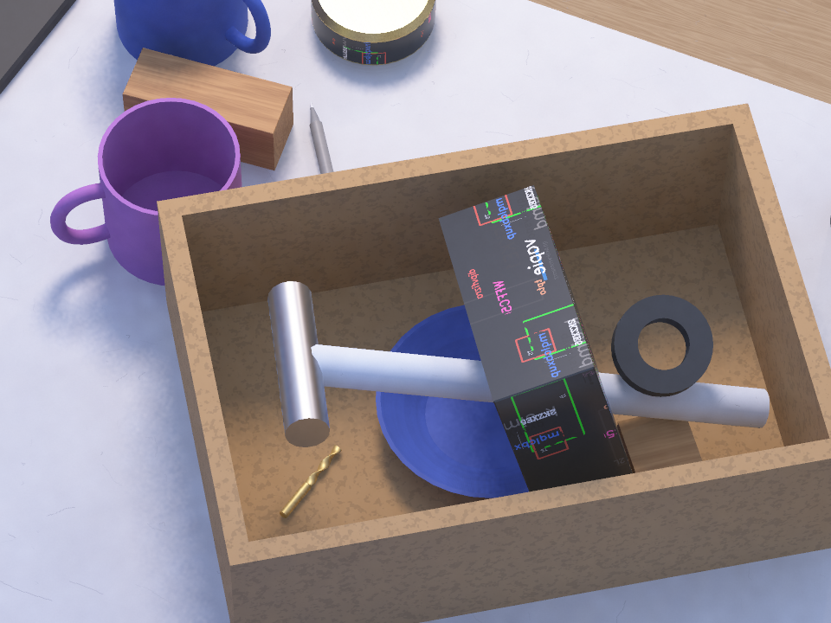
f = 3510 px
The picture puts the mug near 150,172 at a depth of 2.33m.
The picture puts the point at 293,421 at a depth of 2.07m.
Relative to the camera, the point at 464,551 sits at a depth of 2.10m.
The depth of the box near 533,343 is 2.09m.
